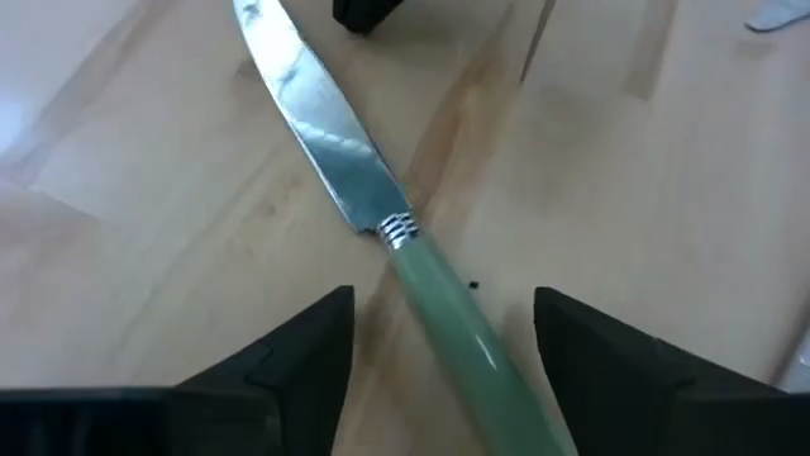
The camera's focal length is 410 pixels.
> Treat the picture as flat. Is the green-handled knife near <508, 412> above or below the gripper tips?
below
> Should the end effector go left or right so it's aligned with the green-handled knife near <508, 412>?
right
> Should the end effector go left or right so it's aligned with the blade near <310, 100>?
left
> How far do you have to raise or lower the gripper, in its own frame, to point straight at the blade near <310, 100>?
50 mm up
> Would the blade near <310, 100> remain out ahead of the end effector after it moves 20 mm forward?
yes
